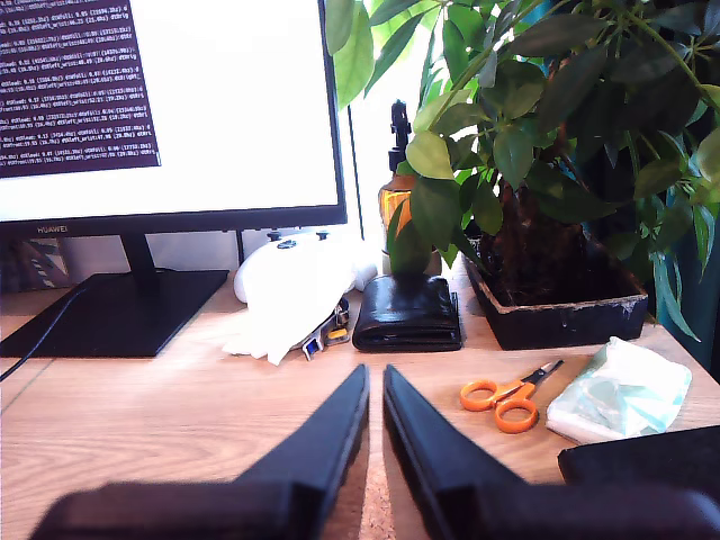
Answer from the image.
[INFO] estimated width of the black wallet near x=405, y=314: 8.8 cm
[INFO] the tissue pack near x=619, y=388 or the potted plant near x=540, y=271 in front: the tissue pack
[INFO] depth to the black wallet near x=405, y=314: 45.1 cm
